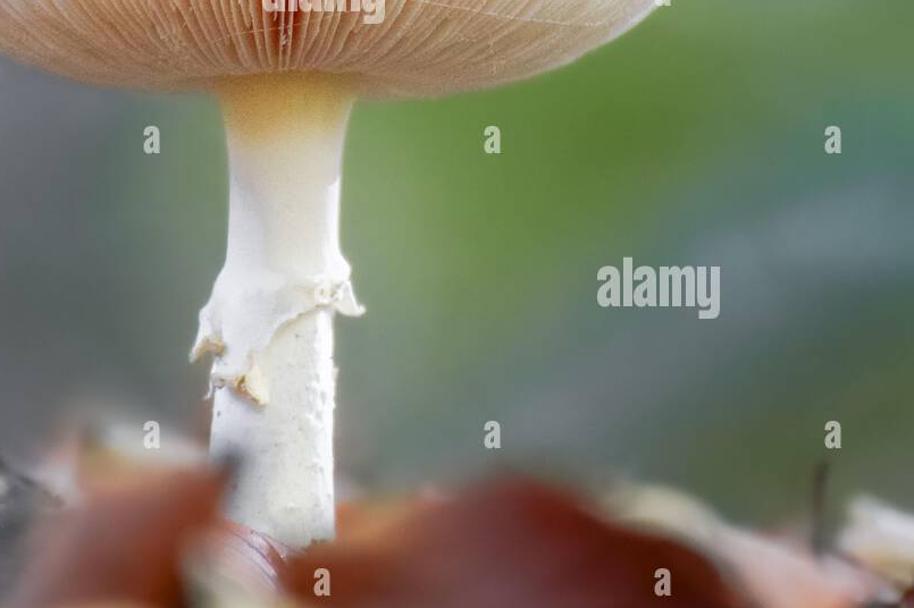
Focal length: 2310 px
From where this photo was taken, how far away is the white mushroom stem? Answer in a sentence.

I'd say 33.0 cm.

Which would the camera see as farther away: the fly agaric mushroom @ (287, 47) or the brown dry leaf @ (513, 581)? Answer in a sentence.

The farther one is the fly agaric mushroom.

